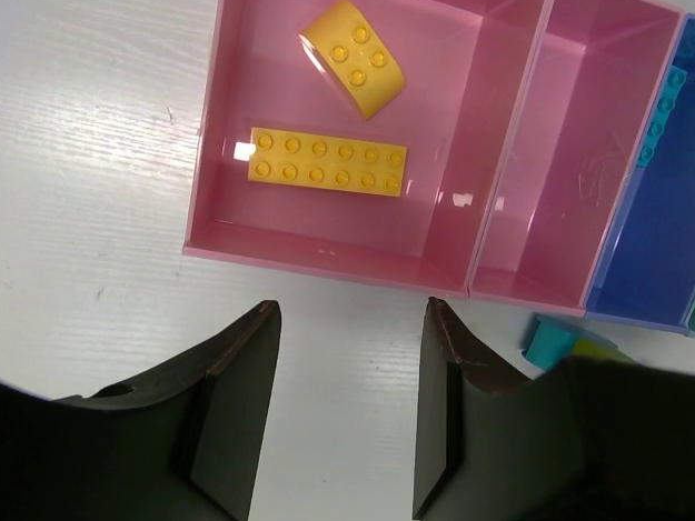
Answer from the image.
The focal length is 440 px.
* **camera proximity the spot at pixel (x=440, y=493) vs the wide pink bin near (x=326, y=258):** the spot at pixel (x=440, y=493)
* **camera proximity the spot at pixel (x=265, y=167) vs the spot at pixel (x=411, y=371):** the spot at pixel (x=265, y=167)
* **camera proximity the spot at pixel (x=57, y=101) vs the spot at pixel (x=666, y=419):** the spot at pixel (x=666, y=419)
